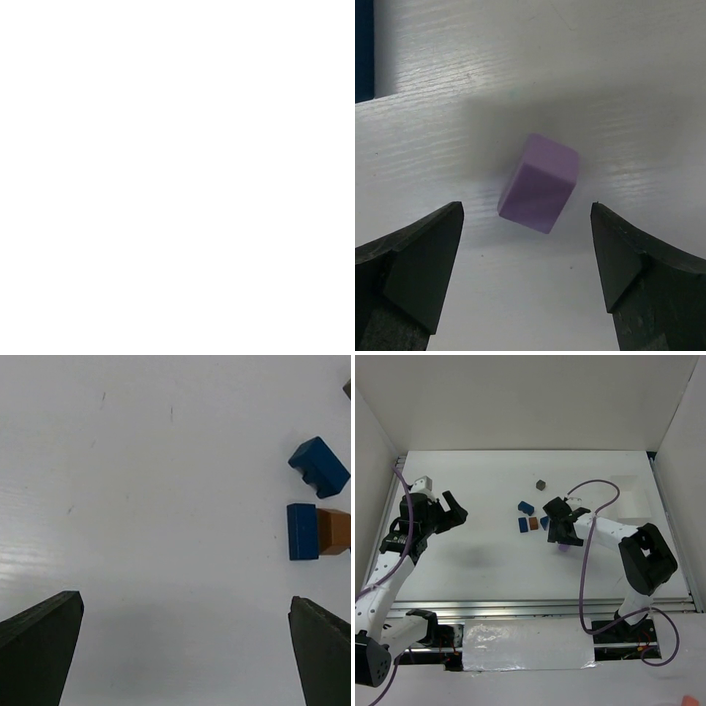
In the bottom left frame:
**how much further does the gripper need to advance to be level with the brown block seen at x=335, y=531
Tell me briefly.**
Still 8.0 inches.

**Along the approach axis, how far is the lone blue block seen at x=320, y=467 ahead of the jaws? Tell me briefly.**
9.8 inches or so.

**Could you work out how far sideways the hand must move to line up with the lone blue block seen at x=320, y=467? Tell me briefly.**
About 5.1 inches right, I think.

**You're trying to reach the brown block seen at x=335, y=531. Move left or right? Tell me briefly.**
Right, judging by the image.

